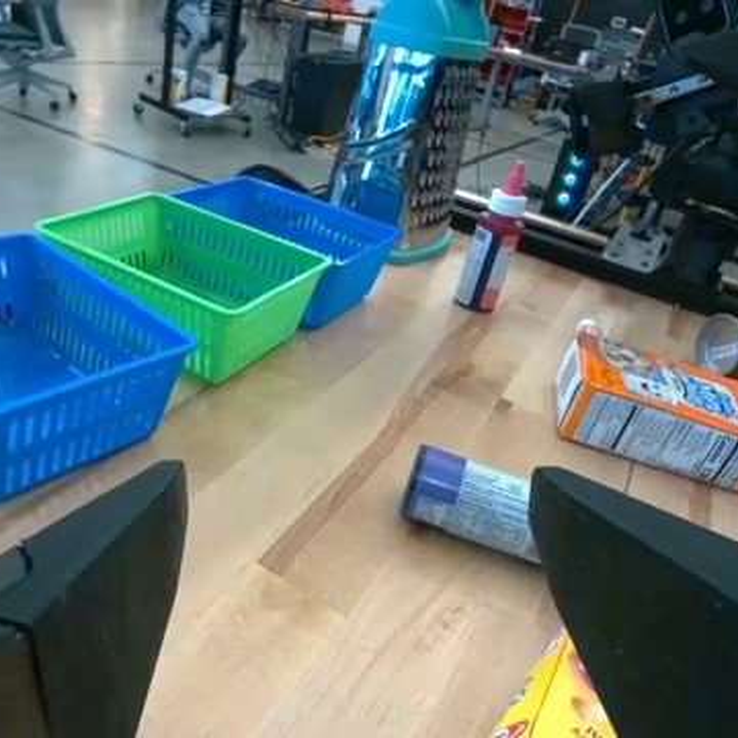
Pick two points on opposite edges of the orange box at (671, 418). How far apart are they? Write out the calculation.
Actual span ≈ 7.5 cm
Edges: (654, 466), (691, 368)
Span in pixels = sqrt((691 - 654)^2 + (466 - 368)^2) = 105 px
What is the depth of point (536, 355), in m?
0.547
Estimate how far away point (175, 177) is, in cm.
279.2
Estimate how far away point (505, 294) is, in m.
0.622
